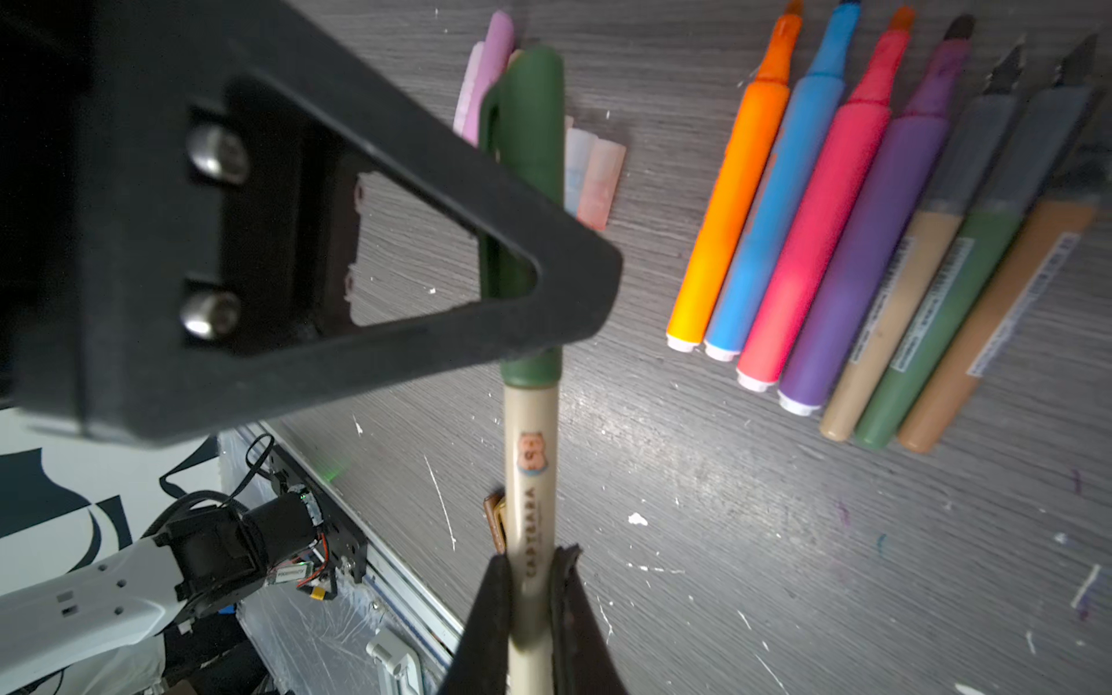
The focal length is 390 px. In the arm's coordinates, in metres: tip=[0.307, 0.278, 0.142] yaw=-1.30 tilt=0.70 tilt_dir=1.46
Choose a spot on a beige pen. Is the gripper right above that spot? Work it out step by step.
Beige pen: pixel (530, 481)
Where the gripper would land: (685, 411)
Error right in the picture ≈ 0.007 m, ignoring height (the point only appears left of the landing spot because of the viewpoint)
Error up in the picture ≈ 0.030 m, ignoring height (the point only appears below the landing spot because of the viewpoint)
Picture right, in the arm's axes = (cos(yaw), sin(yaw)) = (cos(-1.30), sin(-1.30)) = (0.267, -0.964)
Picture up, in the arm's axes = (-sin(yaw), cos(yaw)) = (0.964, 0.267)
Move = error right × picture right + error up × picture up = 0.007 × (0.267, -0.964) + 0.030 × (0.964, 0.267) = (0.031, 0.001) m
New position = tip + move = (0.307, 0.278) + (0.031, 0.001) = (0.338, 0.279) m
Distance to move = √(0.031² + 0.001²) = 0.031 m
Lined up (within 0.02 m)? 0.031 ≥ 0.02, so no
